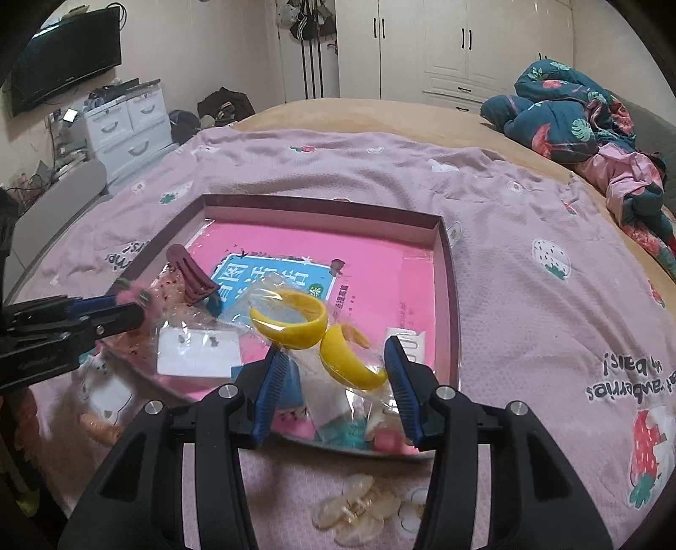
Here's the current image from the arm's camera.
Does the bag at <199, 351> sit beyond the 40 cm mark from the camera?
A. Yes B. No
B.

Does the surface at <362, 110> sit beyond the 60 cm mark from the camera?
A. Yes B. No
A.

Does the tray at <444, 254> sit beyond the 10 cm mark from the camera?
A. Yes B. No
A.

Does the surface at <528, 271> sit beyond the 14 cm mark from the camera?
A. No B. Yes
B.

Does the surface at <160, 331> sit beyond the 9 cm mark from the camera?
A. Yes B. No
A.

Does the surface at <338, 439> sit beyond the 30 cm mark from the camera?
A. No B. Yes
A.

